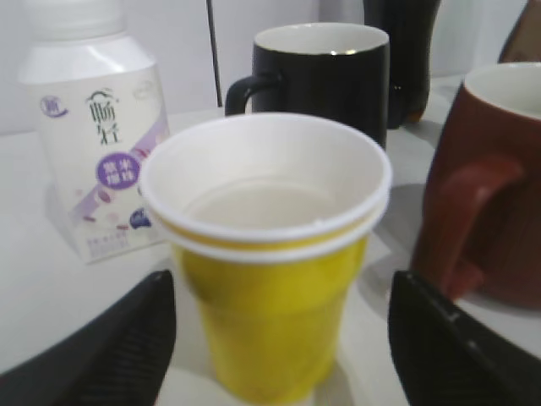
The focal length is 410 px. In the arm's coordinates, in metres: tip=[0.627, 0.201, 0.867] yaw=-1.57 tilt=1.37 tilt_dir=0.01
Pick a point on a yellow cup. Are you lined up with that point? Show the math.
Yellow cup: at (270, 280)
Spot straight below the gripper: (282, 372)
Offset right in the image ~ -0.002 m
Offset up in the image ~ -0.012 m (measured parallel to the ground, though from here the point appears above the landing spot)
Image right, in the arm's axes = (cos(yaw), sin(yaw)) = (cos(-1.57), sin(-1.57)) = (0.001, -1.000)
Image up, in the arm's axes = (-sin(yaw), cos(yaw)) = (1.000, 0.001)
Move = offset right * image right + offset up * image up = -0.002 * (0.001, -1.000) + (-0.012) * (1.000, 0.001) = (-0.012, 0.002) m
New position = tip + move = (0.627, 0.201) + (-0.012, 0.002) = (0.615, 0.203) m
Distance to move = sqrt((-0.012)**2 + 0.002**2) = 0.012 m
Lined up (within 0.02 m)? 0.012 < 0.02, so yes
